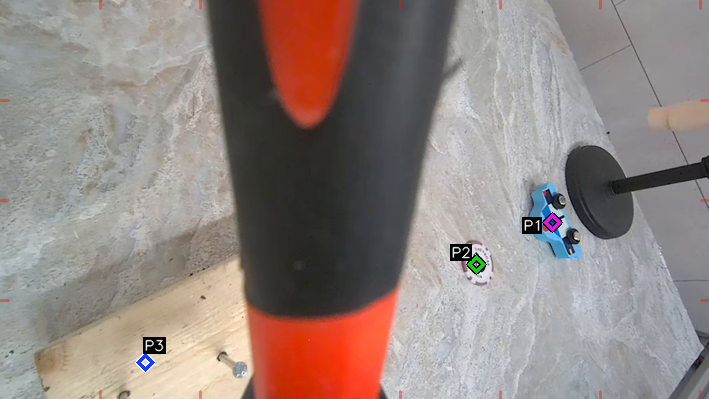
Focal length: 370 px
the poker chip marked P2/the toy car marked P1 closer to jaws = the poker chip
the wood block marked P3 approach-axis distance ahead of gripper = 70 mm
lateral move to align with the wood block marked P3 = 91 mm left
